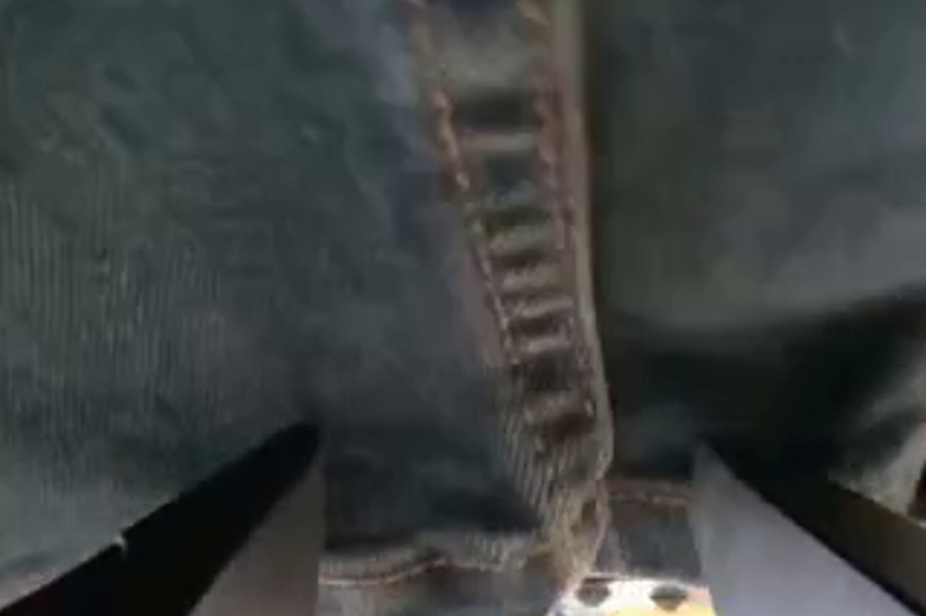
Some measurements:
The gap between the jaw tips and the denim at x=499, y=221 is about 40 millimeters.
